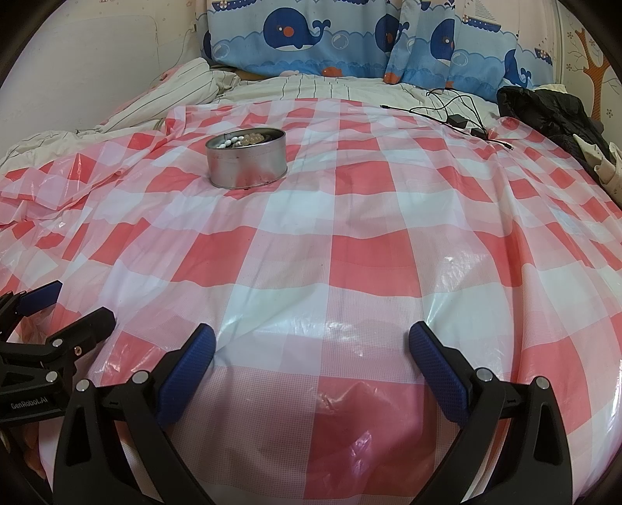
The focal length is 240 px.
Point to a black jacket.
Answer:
[551, 113]

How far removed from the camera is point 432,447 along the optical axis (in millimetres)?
69

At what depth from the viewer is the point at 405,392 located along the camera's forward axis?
8.8cm

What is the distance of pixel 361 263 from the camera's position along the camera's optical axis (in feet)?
0.488

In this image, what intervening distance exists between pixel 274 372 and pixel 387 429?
5.6 centimetres

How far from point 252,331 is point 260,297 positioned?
0.024 m

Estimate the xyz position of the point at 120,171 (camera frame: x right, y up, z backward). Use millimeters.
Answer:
(-294, 137, -259)

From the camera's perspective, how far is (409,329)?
0.373ft

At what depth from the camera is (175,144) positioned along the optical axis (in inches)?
13.48

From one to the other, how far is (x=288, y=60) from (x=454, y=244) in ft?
3.487

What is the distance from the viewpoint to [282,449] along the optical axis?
73mm

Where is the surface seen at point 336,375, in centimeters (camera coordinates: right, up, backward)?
(1.1, -5.1, -9.6)

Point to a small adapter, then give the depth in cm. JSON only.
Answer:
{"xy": [455, 118], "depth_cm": 50.3}

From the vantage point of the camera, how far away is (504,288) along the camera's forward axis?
0.386ft

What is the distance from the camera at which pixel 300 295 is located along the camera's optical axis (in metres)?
0.131

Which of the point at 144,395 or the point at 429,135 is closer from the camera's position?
the point at 144,395

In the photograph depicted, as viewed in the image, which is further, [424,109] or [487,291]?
[424,109]

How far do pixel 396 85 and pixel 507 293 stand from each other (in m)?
0.910

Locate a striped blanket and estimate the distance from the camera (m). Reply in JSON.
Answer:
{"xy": [186, 97], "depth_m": 0.571}

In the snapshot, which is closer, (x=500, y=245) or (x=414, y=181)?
(x=500, y=245)
